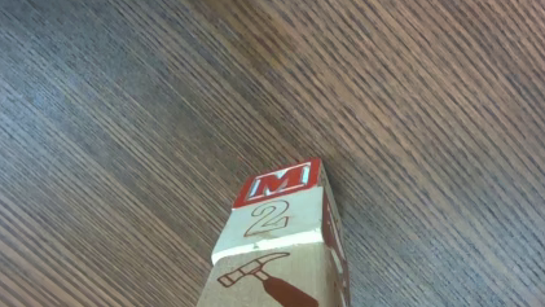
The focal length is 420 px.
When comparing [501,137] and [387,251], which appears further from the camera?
[387,251]

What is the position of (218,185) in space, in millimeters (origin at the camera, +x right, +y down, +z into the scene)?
(-22, 13, 170)

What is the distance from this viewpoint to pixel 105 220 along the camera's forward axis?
0.18m

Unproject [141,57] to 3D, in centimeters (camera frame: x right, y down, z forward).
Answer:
(-4.8, -3.5, 15.7)

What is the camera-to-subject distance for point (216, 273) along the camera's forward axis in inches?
3.93

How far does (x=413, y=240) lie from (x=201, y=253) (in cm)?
8.9

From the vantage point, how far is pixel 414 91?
14.8 cm

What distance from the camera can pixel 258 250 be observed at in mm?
106

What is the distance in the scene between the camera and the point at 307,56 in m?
0.15

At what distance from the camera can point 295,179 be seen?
14.4 centimetres

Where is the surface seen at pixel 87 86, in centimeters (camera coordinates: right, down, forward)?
(-7.2, -2.6, 16.4)

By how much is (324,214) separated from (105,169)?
0.337 feet

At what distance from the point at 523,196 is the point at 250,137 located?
0.340ft

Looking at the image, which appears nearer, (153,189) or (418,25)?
(418,25)

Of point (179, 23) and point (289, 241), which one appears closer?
point (289, 241)

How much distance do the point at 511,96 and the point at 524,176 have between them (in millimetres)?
31

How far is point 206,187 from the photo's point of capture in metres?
0.17

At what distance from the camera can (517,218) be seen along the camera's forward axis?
0.516 ft

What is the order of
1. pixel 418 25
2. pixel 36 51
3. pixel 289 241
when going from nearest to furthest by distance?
pixel 289 241, pixel 418 25, pixel 36 51

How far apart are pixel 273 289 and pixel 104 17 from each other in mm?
120

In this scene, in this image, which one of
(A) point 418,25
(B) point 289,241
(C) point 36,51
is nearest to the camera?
(B) point 289,241

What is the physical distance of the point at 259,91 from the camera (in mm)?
155

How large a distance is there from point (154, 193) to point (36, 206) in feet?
0.19
